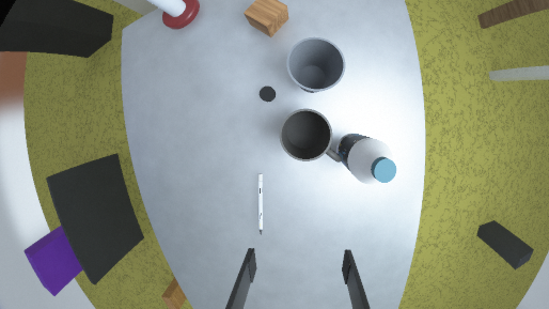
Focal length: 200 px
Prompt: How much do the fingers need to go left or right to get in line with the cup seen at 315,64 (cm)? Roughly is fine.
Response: Right 3 cm

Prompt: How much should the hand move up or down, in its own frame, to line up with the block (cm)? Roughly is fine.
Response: Up 28 cm

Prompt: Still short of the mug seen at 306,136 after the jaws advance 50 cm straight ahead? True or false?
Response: False

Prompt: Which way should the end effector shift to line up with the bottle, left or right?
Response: Right

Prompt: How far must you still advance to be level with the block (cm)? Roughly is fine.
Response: 22 cm

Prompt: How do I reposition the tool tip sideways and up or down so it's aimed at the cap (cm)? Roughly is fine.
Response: Left 6 cm; up 14 cm

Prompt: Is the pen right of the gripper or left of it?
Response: Left

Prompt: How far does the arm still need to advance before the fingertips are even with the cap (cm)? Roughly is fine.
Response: 26 cm

